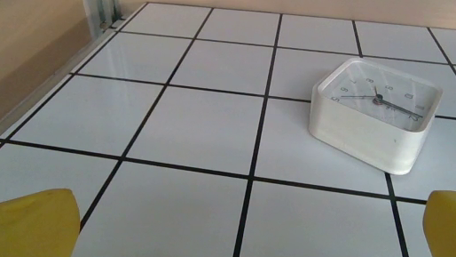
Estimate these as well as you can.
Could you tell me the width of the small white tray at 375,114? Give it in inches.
3.4 in
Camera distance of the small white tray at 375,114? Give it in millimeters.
266 mm
